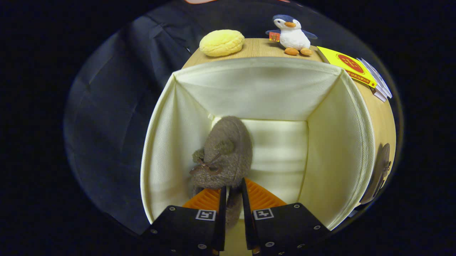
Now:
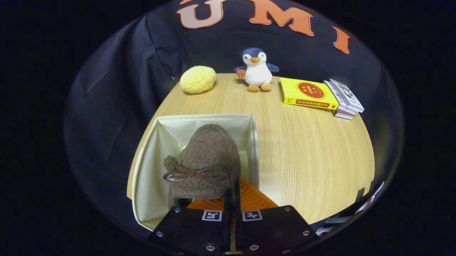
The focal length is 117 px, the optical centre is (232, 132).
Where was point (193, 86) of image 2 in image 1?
[218, 48]
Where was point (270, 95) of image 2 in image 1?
[312, 61]
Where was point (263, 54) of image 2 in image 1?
[297, 21]
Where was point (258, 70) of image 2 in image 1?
[294, 35]
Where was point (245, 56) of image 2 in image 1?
[277, 20]
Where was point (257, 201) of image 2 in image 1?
on the gripper
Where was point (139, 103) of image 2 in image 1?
[153, 80]
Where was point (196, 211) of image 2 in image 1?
on the gripper
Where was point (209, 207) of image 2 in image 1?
on the gripper
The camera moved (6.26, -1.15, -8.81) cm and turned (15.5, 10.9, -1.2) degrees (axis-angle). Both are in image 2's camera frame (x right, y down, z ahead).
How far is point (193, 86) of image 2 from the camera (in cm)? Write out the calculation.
In image 1: (218, 48)
Lens distortion: too large to triangulate
Depth ~ 42.8 cm
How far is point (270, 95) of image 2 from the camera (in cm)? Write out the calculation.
In image 1: (312, 61)
Lens distortion: too large to triangulate
Depth ~ 46.2 cm
